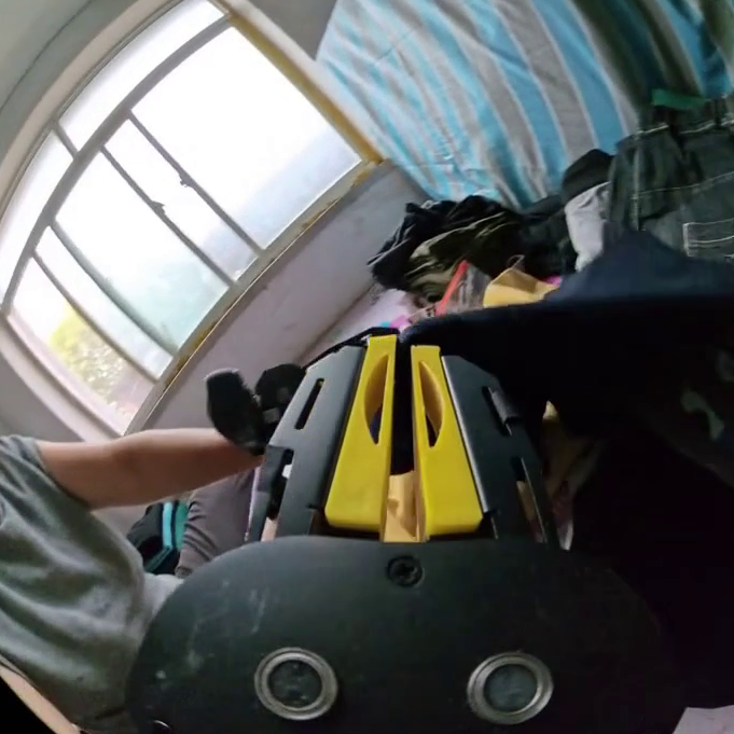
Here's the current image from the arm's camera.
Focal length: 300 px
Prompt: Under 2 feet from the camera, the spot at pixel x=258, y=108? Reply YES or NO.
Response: NO

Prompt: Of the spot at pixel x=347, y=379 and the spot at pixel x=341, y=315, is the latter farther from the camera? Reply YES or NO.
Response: YES

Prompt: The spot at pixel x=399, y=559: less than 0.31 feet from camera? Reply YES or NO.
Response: YES

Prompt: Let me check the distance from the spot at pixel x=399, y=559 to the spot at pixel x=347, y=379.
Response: 0.2 feet

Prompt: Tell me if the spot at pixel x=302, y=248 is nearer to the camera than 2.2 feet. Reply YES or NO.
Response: NO

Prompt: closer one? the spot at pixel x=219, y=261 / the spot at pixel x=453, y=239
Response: The spot at pixel x=453, y=239

